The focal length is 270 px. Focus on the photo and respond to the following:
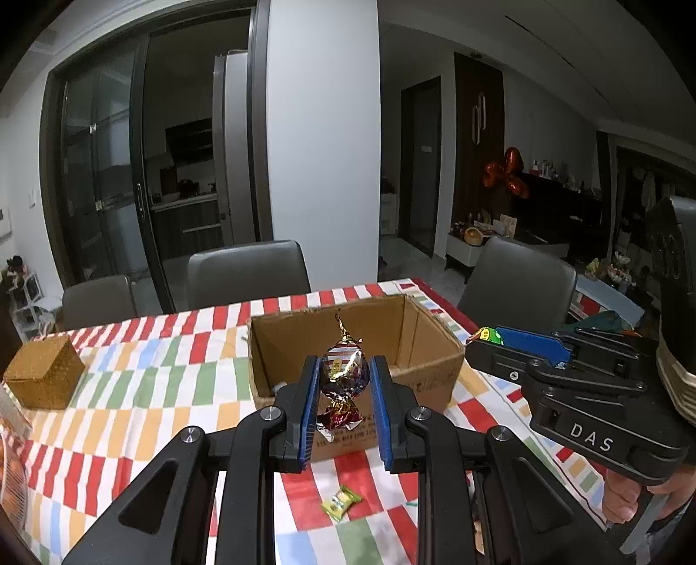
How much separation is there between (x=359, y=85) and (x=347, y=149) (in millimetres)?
380

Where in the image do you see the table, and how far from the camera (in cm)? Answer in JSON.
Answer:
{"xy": [144, 391], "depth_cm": 37.9}

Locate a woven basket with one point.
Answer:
[44, 378]

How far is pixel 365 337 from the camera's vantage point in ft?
1.34

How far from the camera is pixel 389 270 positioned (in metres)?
2.67

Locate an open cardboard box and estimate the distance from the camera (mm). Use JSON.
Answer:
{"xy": [429, 370], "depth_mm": 262}

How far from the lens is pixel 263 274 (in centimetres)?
77.5

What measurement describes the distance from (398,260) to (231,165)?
2091 mm

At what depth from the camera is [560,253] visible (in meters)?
2.58

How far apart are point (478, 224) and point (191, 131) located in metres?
3.52

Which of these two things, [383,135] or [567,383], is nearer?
[567,383]

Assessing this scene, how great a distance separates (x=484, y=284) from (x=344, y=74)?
3.991 feet

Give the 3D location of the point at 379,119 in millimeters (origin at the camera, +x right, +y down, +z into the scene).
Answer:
(187, -947, 1200)

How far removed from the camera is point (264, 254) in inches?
30.56

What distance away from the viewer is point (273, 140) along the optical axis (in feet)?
3.70

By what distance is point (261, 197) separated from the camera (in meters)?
1.25

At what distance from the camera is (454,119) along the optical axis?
2.00 metres

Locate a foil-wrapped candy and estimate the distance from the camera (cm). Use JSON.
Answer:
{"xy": [344, 376], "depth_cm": 10.9}

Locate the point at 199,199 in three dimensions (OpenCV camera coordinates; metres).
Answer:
(-1.763, -1.177, 2.765)

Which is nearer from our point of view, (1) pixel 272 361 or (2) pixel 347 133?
(1) pixel 272 361

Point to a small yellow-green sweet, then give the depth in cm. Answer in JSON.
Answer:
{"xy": [340, 507], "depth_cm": 23.8}

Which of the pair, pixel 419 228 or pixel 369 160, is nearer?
pixel 369 160
